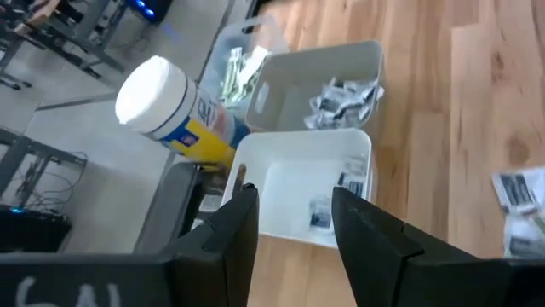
<question>Tell me how far into the scene pixel (152, 71) sits, measured from the camera. In inches, please.</question>
<answer>14.4</answer>
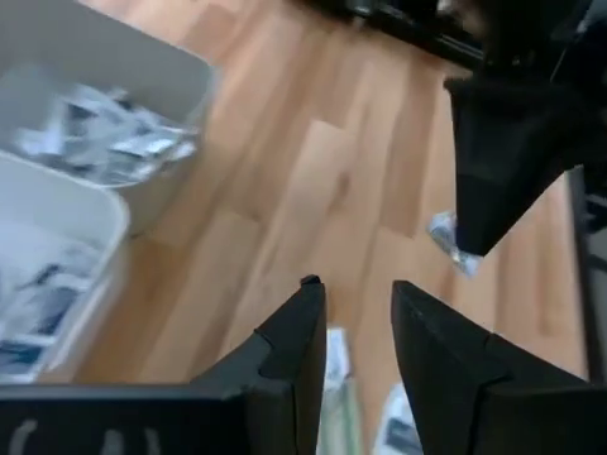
<question>Tell me how far into the scene pixel (491, 173) sits, measured from the camera. In inches, please.</question>
<answer>7.0</answer>
